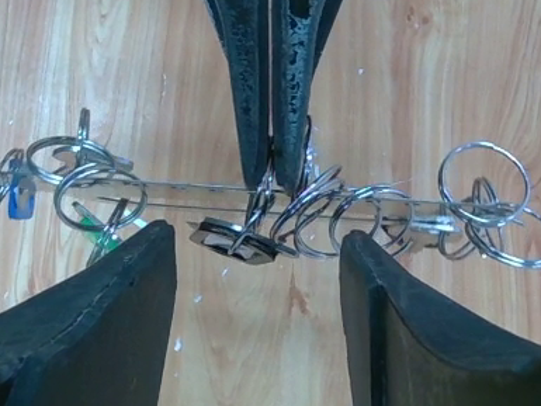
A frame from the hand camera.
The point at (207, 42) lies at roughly 35.2 centimetres from the camera.
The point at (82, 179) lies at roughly 33.0 centimetres from the camera.
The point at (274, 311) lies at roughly 34.7 centimetres from the camera.
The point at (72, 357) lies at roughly 8.0 centimetres from the camera.
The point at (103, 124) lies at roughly 33.6 centimetres from the camera.
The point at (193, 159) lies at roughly 34.5 centimetres from the camera.
